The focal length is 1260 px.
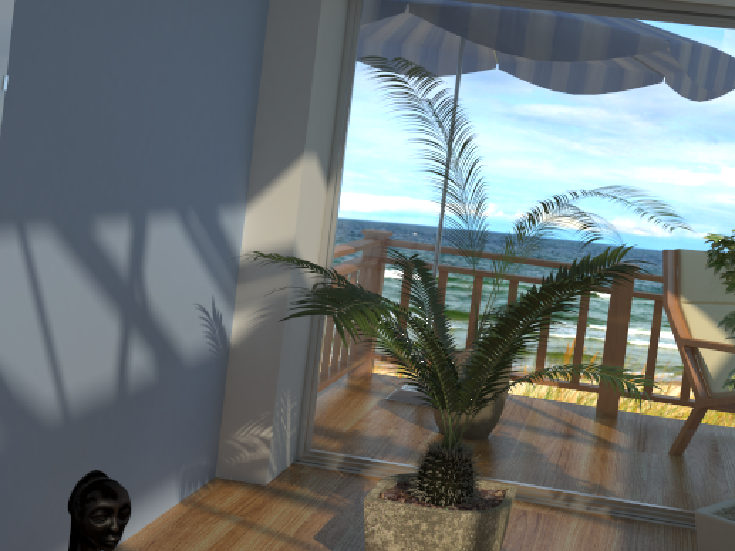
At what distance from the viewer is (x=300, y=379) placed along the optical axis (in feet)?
16.8

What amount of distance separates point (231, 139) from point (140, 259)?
80cm

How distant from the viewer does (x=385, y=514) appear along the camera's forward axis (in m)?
3.95

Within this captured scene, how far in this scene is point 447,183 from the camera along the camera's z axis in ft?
16.5

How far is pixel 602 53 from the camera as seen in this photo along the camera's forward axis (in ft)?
15.9

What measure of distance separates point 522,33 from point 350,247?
1.11 meters

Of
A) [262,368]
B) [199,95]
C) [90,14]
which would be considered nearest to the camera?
[90,14]

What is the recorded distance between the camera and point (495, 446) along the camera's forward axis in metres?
5.07

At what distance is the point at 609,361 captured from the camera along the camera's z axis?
4933mm

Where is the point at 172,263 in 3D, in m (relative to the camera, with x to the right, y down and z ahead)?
(-0.63, -0.04, 4.12)

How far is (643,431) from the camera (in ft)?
16.2

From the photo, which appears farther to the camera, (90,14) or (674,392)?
(674,392)

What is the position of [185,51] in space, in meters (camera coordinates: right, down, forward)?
(-0.57, -0.70, 3.96)

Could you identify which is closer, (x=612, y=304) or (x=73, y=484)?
(x=73, y=484)

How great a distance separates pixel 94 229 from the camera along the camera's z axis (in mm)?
3511

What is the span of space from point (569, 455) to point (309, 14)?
6.54 ft

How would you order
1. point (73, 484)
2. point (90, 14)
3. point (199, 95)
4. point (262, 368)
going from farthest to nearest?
1. point (262, 368)
2. point (199, 95)
3. point (73, 484)
4. point (90, 14)

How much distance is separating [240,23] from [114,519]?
207cm

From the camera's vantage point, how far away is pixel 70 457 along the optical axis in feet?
11.8

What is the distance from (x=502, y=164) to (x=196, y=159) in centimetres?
134

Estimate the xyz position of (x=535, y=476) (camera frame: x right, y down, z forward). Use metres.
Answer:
(0.67, 0.80, 5.04)

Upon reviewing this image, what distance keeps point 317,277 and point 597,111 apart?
131cm
